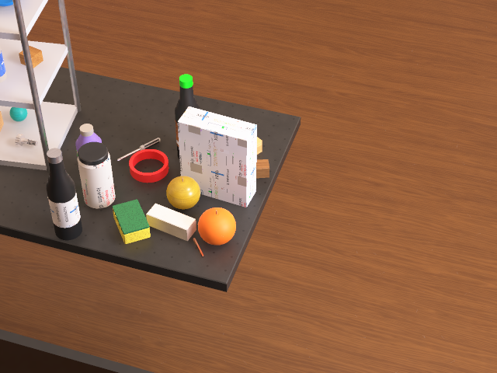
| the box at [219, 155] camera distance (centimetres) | 203 |
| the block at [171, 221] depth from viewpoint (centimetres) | 202 |
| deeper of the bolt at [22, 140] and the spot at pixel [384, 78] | spot at pixel [384, 78] |
